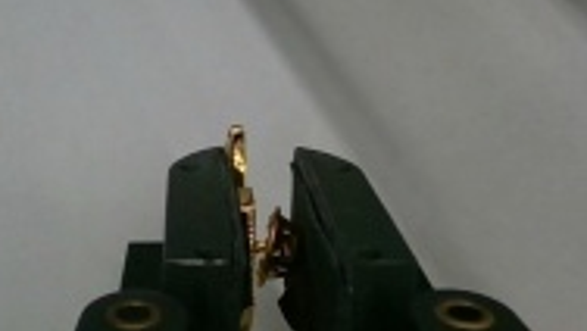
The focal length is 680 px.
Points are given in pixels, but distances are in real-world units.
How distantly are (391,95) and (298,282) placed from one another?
7.1 cm

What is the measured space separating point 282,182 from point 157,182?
0.085ft

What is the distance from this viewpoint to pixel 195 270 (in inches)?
2.87

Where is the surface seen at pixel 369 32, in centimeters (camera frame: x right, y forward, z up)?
(1.7, 16.1, 3.1)

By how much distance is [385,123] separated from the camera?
0.149 metres

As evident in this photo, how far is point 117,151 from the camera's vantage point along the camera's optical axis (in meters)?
0.138

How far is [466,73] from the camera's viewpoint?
0.518 ft

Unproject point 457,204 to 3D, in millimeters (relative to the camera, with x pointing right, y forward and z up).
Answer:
(32, 142, -8)

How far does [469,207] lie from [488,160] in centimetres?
1.2

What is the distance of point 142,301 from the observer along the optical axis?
69 millimetres

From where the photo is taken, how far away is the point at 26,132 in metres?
0.138

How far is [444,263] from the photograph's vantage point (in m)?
0.135

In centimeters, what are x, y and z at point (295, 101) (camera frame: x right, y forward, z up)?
(0.0, 14.9, 1.4)

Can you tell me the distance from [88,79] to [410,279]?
96 millimetres

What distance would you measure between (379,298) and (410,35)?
0.099 m

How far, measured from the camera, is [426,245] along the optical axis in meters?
0.136

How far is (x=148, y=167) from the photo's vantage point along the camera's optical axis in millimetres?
137

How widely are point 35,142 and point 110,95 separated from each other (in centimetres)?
1.9

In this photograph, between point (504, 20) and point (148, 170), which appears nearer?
point (148, 170)
